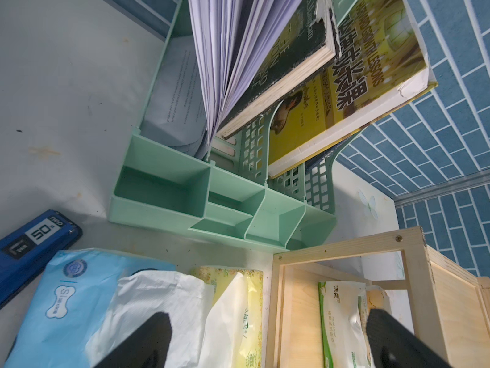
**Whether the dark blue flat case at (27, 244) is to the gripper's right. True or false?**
false

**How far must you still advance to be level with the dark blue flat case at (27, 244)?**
Around 7.6 cm to go.

